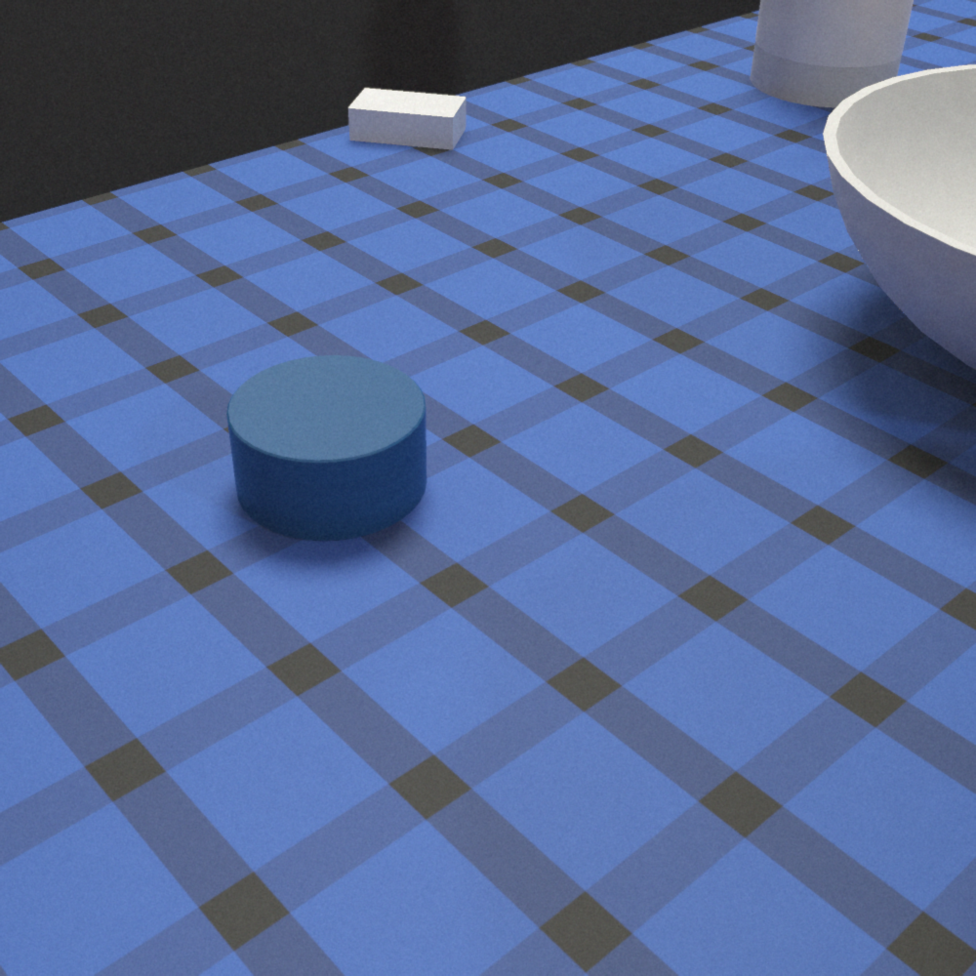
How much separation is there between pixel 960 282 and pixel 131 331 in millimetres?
200

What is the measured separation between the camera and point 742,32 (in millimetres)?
542

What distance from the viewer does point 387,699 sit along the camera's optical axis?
219mm

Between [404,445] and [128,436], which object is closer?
[404,445]

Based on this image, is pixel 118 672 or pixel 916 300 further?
pixel 916 300

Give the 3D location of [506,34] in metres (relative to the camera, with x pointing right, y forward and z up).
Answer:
(0.011, 0.731, 0.265)

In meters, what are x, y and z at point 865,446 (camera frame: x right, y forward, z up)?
(0.086, 0.285, 0.009)

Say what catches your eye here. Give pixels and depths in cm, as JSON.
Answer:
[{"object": "block", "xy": [407, 118], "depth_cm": 42.3}]

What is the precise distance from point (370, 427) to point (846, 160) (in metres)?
0.15

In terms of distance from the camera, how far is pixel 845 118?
32.1 cm

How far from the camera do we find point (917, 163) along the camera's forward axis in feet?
1.15

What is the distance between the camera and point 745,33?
54.1cm

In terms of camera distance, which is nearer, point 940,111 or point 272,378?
point 272,378

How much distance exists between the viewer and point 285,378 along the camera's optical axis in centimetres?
26.6

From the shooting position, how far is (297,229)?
1.223ft

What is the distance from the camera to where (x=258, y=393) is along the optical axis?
0.26 m

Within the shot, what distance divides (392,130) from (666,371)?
0.17 meters

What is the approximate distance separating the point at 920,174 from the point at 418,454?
0.18m
